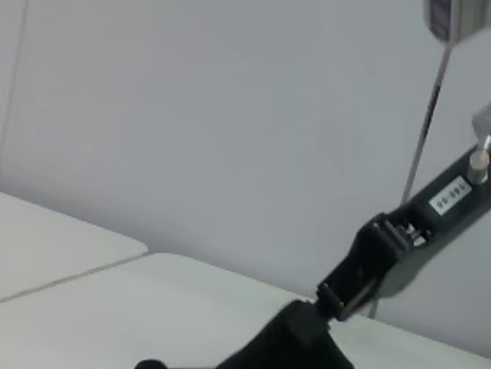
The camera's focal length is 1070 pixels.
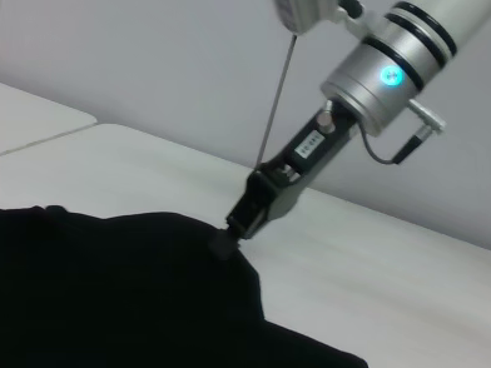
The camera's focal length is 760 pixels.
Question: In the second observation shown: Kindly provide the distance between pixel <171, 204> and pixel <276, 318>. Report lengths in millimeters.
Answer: 186 millimetres.

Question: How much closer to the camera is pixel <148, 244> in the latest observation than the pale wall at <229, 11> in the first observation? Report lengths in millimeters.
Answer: 284 millimetres.

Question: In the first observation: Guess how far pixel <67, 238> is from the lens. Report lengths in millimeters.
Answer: 855 millimetres.

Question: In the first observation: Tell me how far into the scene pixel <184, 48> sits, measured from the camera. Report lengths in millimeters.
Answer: 865 millimetres.

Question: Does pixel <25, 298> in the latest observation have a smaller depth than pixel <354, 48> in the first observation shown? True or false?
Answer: True.

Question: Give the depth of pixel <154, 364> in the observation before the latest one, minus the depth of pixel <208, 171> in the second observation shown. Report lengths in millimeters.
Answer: -212 millimetres.

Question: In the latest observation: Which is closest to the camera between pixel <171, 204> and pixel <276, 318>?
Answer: Pixel <276, 318>.

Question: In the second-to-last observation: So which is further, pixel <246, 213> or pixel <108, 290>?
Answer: Pixel <246, 213>.

